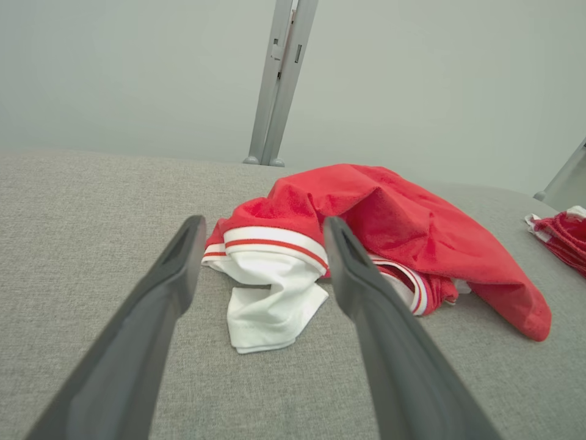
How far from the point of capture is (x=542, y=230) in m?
0.438

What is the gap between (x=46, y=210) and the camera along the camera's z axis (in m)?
0.237

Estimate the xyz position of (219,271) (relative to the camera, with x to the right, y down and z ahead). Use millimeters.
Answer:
(-59, 41, 234)

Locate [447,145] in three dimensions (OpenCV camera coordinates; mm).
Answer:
(418, -206, 860)

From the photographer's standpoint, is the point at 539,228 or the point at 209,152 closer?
the point at 539,228

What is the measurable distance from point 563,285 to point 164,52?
69.9 cm

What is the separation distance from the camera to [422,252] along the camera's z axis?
0.264m

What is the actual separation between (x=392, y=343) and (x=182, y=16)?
63.8 centimetres

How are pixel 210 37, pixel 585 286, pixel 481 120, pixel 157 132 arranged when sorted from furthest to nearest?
pixel 481 120 → pixel 157 132 → pixel 210 37 → pixel 585 286

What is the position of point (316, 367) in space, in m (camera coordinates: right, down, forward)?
(0.015, 0.096, 0.200)

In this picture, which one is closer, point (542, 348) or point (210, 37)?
point (542, 348)

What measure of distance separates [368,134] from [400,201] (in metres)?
0.571

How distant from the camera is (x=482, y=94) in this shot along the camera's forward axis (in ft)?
2.593

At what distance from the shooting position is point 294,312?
205 millimetres

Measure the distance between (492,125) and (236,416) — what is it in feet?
3.187

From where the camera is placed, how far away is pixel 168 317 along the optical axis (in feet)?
0.234

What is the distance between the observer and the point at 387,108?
0.743 meters

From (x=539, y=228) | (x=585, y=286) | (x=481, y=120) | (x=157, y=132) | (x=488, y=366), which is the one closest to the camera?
(x=488, y=366)

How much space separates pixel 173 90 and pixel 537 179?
3.766 feet

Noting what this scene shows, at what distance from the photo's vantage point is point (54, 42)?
0.469m

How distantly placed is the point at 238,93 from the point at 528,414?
636 millimetres

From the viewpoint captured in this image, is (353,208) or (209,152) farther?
(209,152)

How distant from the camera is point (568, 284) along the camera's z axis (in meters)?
0.371
